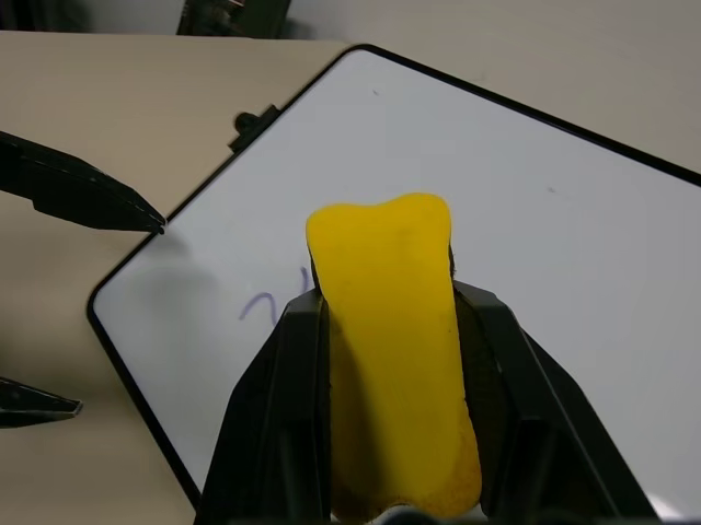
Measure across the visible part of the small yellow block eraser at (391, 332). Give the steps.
Physical span ≈ 6.4 cm
Endpoints: (379, 204), (407, 503)
Span in pixels = √((407 − 379)² + (503 − 204)²) = 300 px
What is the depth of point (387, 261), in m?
0.10
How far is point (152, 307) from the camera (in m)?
0.19
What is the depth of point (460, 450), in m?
0.08
